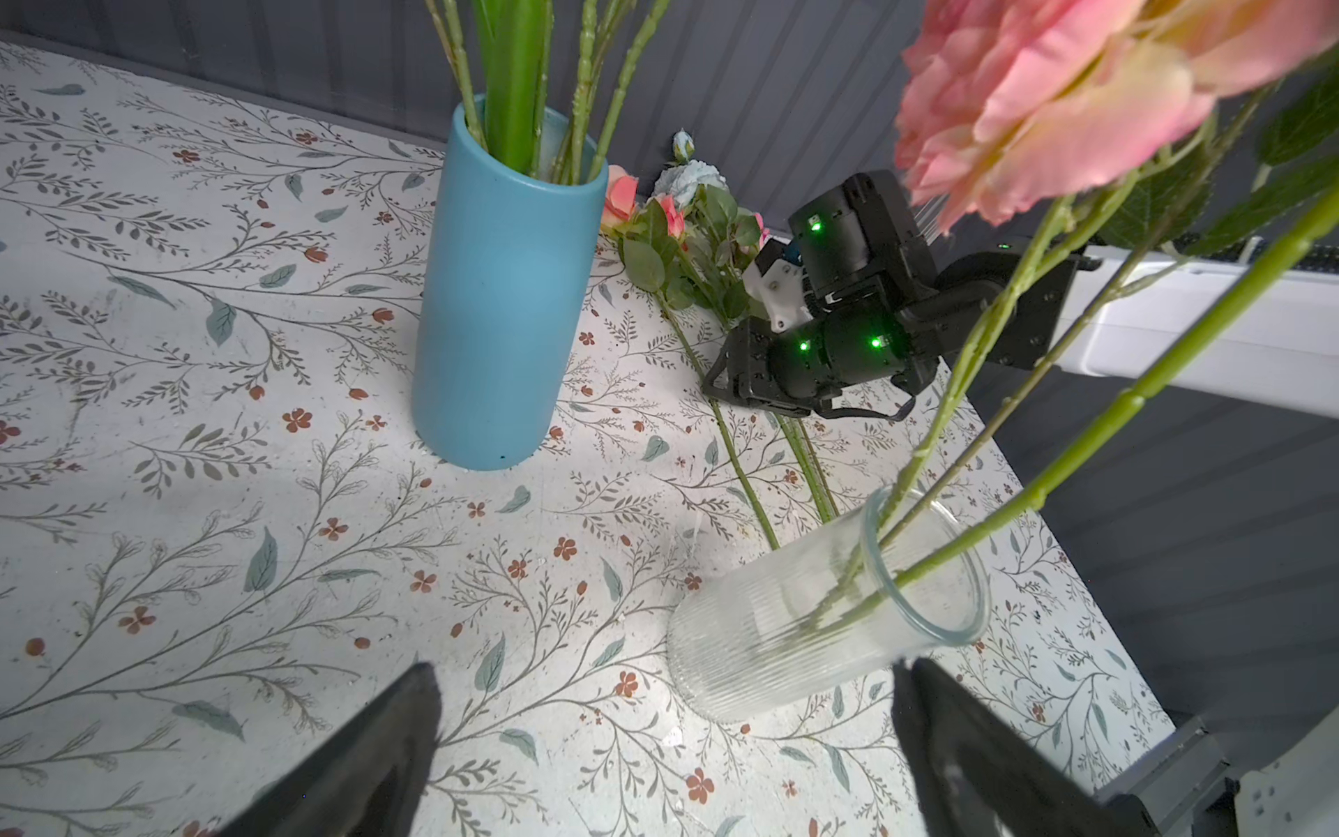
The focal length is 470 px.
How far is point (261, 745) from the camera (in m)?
0.233
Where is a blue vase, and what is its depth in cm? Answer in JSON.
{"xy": [513, 228], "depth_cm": 21.0}
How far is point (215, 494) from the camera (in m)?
0.276
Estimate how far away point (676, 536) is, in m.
0.390
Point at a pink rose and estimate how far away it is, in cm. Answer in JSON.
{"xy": [621, 196], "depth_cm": 53.0}
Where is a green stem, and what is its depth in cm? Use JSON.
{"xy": [760, 513], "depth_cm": 43.7}
